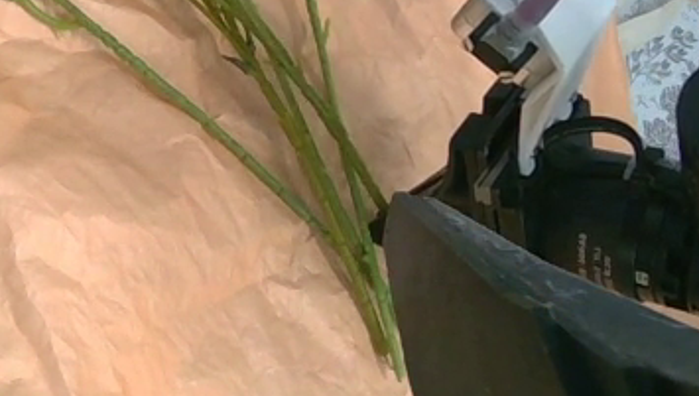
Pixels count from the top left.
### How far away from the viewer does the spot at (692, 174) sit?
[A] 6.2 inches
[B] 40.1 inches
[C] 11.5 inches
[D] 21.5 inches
[C]

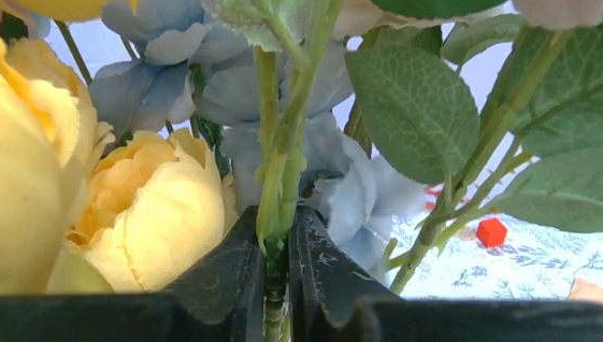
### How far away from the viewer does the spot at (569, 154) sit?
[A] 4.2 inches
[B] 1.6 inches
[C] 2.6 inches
[A]

